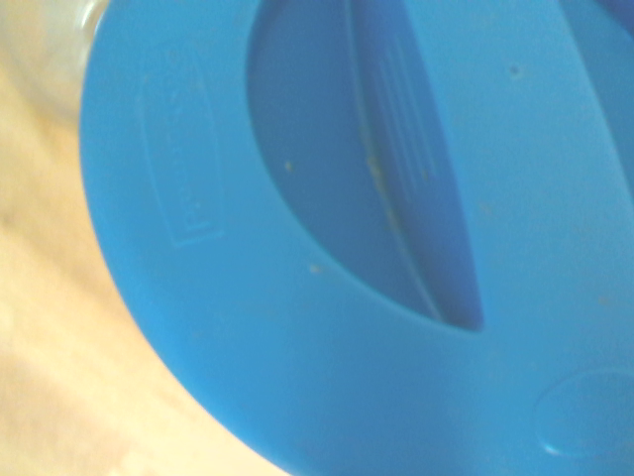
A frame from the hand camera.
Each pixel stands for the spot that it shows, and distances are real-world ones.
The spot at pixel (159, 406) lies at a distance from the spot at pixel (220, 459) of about 0.062 meters.
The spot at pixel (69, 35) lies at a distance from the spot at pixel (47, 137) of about 0.062 meters.
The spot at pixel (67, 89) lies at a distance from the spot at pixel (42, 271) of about 0.114 meters.
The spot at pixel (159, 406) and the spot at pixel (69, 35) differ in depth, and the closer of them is the spot at pixel (69, 35).
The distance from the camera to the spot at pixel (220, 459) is 0.440 meters.
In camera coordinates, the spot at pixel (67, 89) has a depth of 0.365 meters.
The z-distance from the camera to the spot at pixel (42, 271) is 0.382 meters.
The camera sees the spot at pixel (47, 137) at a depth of 0.368 meters.
